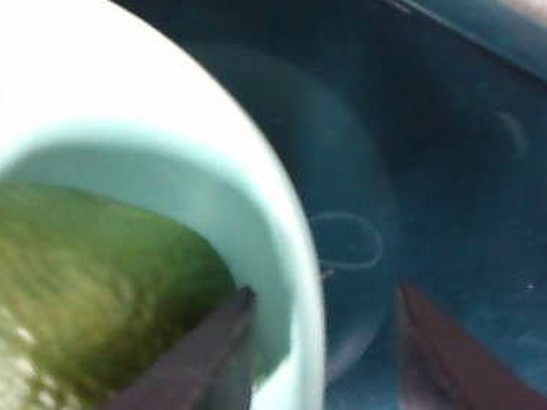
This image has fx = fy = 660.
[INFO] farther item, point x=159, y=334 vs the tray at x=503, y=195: the tray at x=503, y=195
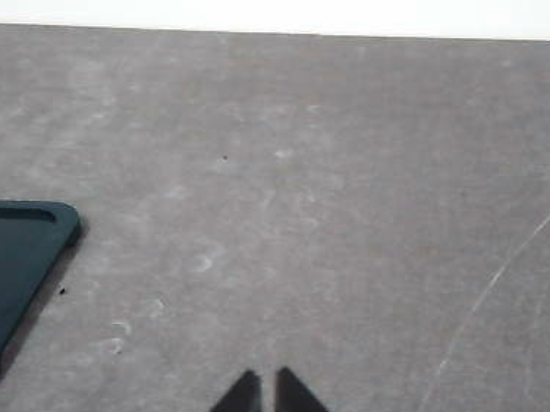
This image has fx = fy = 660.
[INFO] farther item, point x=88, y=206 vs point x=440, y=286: point x=88, y=206
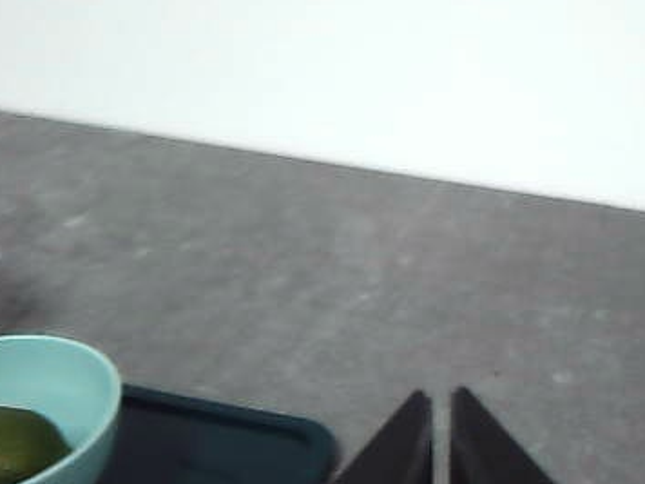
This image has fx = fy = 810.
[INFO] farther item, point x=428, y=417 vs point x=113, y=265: point x=113, y=265
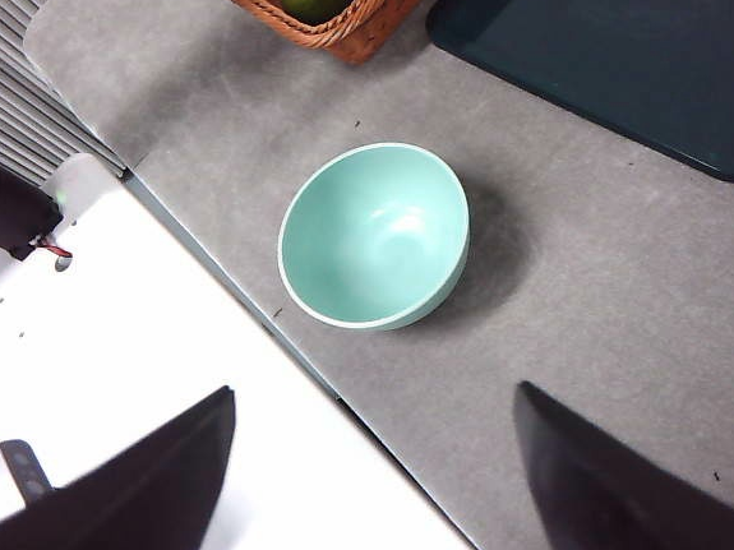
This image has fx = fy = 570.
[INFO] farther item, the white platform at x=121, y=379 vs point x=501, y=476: the white platform at x=121, y=379
